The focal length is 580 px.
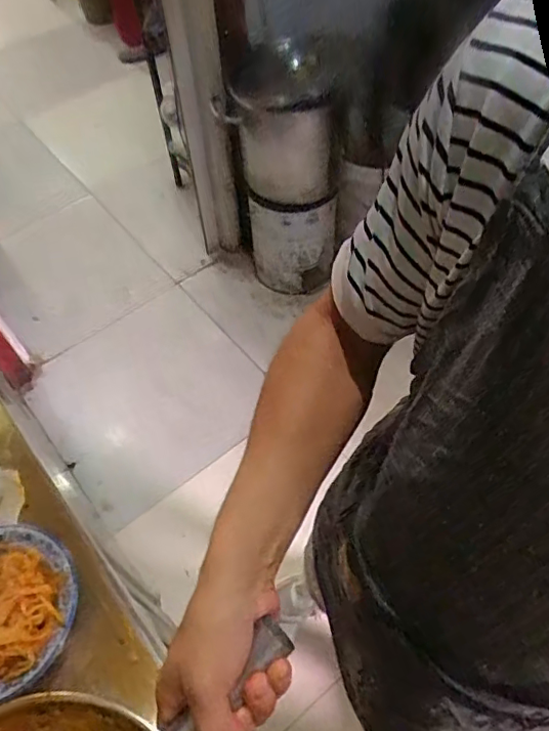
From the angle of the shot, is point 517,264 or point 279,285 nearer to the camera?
point 517,264

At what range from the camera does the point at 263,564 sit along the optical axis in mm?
397

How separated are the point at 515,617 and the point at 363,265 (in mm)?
238

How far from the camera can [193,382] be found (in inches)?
74.99

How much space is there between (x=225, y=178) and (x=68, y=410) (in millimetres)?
904

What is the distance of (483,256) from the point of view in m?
0.295

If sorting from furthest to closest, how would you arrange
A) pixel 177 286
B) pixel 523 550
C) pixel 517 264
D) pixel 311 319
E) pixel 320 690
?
pixel 177 286 → pixel 320 690 → pixel 311 319 → pixel 523 550 → pixel 517 264

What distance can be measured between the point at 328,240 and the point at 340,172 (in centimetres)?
20.6

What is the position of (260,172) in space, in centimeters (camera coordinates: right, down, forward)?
(-3.5, -48.6, 145.9)

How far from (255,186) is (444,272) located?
122.8 centimetres

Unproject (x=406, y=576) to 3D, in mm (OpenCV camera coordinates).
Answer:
(95, 152, 417)

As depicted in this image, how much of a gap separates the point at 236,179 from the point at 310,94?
2.704 feet

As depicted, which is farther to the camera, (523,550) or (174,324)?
(174,324)

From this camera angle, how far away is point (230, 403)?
191.4 cm

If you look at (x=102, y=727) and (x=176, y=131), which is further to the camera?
(x=176, y=131)

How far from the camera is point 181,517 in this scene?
1505 millimetres

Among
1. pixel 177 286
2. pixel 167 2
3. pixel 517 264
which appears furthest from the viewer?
pixel 177 286

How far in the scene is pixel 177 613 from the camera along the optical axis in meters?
1.418

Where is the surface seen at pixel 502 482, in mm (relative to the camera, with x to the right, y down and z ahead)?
(123, 64, 314)

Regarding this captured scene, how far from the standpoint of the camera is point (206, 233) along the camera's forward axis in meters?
2.072

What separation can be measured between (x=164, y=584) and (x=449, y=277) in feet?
4.357

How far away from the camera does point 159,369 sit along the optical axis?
1.880 metres

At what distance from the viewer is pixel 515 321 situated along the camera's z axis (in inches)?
11.03
